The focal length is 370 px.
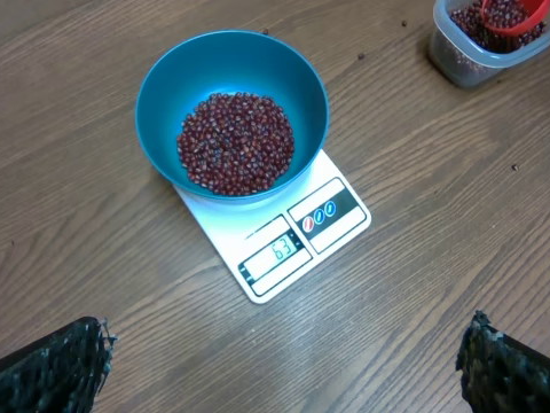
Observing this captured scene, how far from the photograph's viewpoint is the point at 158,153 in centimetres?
33.9

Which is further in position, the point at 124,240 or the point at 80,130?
the point at 80,130

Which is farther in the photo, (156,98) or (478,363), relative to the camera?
(156,98)

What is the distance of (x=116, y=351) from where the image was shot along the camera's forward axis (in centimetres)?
35.5

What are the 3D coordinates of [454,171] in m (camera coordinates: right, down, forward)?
(0.209, -0.041, 0.426)

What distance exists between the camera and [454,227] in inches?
15.93

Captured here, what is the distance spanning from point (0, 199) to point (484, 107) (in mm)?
566

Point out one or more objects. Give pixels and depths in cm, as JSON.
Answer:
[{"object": "bowl", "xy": [232, 80], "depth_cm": 39.1}, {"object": "tub", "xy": [458, 57], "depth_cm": 41.9}]

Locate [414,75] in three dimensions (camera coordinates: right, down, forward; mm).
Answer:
(177, -167, 466)

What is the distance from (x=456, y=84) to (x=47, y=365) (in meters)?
0.507

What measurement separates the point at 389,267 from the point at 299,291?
98 mm

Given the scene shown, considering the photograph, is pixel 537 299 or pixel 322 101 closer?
pixel 322 101

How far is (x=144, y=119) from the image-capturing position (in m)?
0.330

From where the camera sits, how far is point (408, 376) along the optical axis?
0.356 m

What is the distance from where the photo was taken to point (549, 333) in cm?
37.3

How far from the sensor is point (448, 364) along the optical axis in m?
0.361

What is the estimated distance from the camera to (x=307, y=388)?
1.149 feet

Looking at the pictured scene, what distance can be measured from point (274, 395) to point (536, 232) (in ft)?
1.101
